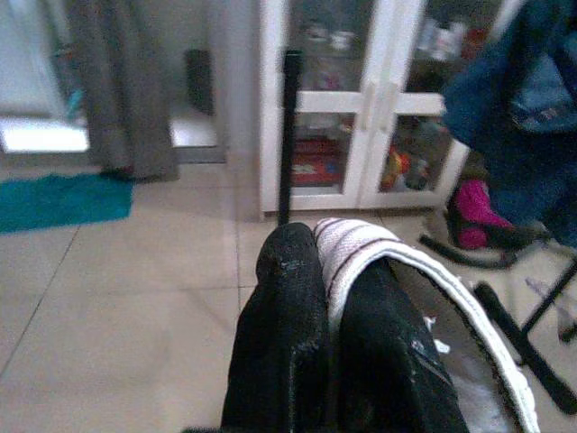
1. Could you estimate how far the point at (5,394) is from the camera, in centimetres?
78.9
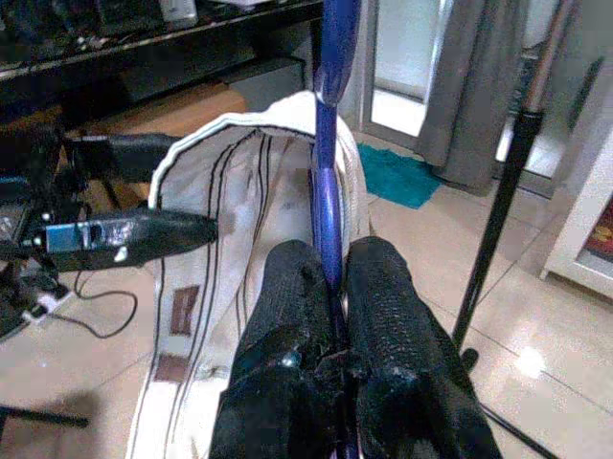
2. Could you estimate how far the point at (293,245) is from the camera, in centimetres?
8.8
